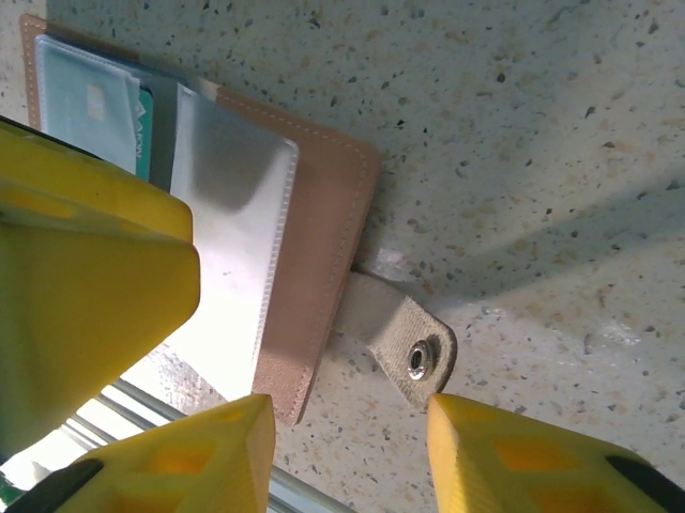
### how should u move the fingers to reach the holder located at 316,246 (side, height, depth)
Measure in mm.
left by 10 mm, up by 17 mm, forward by 53 mm

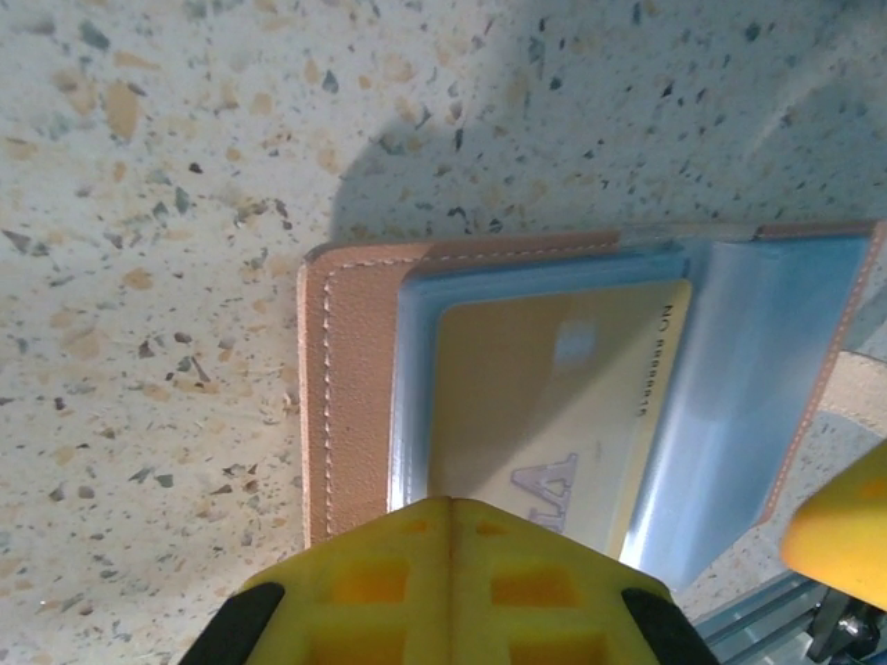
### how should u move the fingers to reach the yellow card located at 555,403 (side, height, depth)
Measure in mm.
right by 19 mm, up by 16 mm, forward by 15 mm

